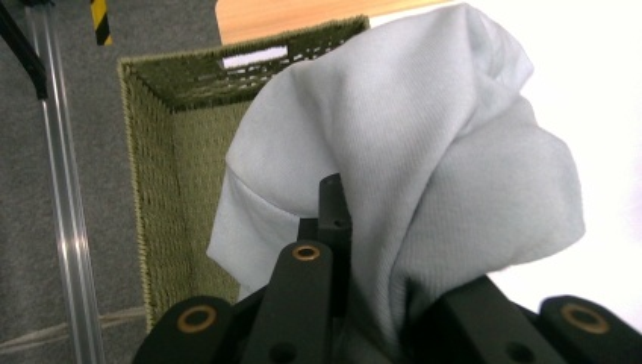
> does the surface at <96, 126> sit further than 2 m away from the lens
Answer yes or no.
no
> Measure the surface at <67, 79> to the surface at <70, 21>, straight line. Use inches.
Straight-line distance, the surface at <67, 79> to the surface at <70, 21>: 8.6 in.
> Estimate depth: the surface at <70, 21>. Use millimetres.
Along the camera's viewing axis, the surface at <70, 21> is 1177 mm out.
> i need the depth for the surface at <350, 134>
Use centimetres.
From the lens, the surface at <350, 134> is about 8.2 cm away.
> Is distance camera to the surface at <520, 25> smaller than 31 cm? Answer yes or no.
no
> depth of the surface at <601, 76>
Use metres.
The camera is separated from the surface at <601, 76> by 0.456 m.
